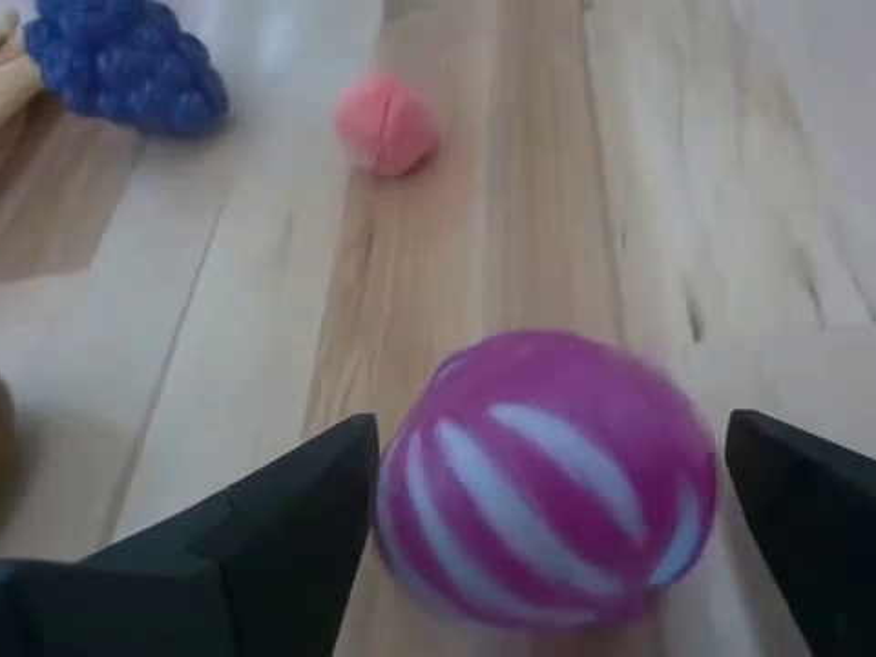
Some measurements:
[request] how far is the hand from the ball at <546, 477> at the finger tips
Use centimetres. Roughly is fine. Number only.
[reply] 3
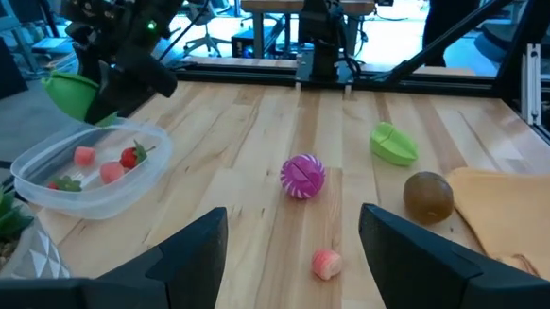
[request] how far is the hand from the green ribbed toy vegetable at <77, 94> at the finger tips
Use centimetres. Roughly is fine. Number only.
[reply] 34
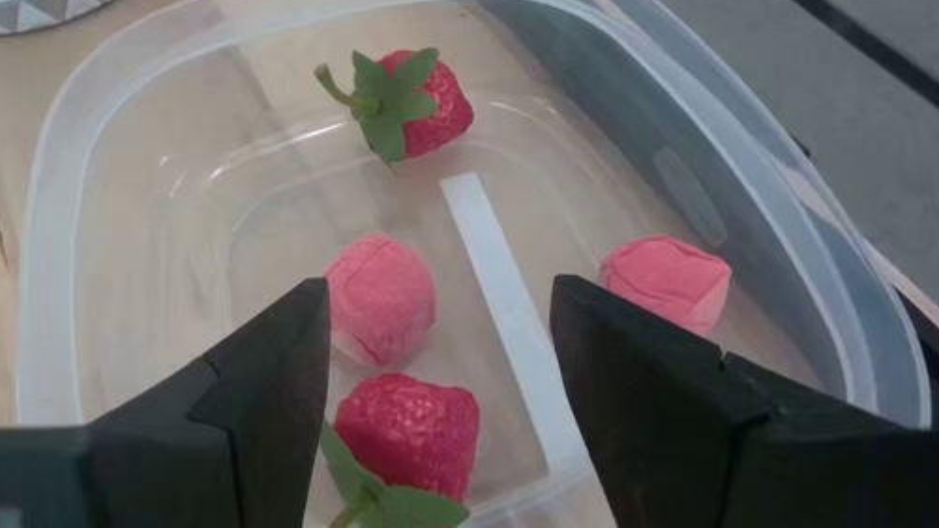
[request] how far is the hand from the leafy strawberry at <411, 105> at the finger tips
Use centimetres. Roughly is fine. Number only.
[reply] 7
